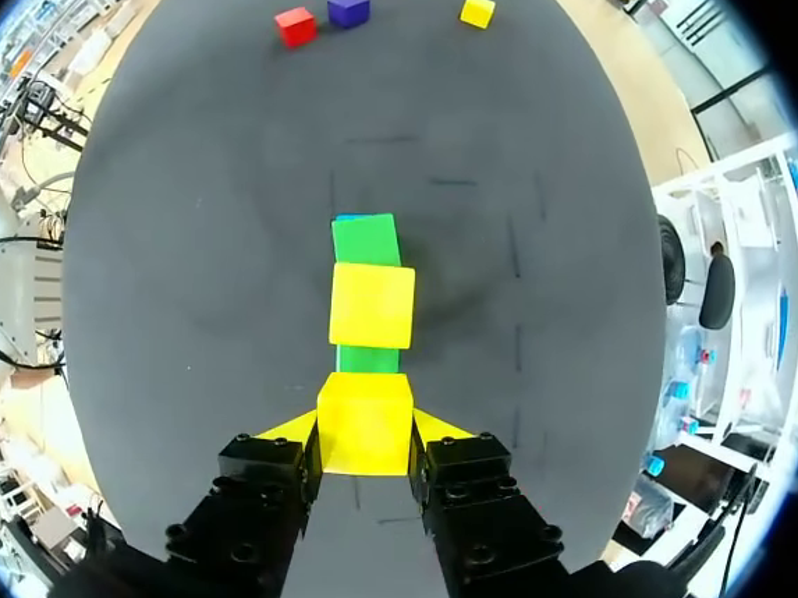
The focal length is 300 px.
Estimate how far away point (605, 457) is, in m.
0.201
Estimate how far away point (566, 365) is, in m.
0.198
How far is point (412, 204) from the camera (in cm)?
19.5
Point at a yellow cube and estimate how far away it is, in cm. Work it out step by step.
Position in the image: (371, 315)
Edge pixels: (332, 303), (413, 309)
Apparent size = sqrt((413 - 332)**2 + (309 - 303)**2) = 81 px
True size ~ 3.0 cm
Depth = focal length * true size / apparent size = 300 * 3.0 / 81 = 11.1 cm
